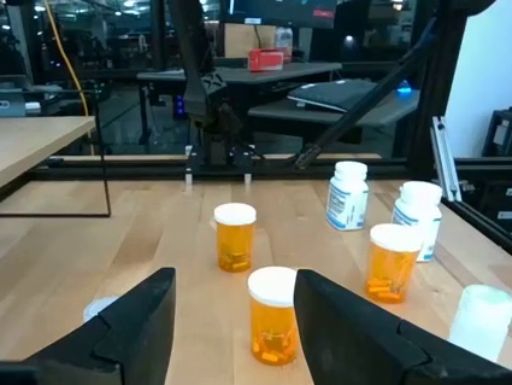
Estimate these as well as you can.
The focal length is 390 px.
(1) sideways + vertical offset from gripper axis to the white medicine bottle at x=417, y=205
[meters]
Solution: right by 0.225 meters, down by 0.074 meters
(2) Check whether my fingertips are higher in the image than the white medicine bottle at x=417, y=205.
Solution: no
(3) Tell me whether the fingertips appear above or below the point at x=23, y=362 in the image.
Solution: above
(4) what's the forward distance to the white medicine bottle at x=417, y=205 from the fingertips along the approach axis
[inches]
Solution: 12.2 inches
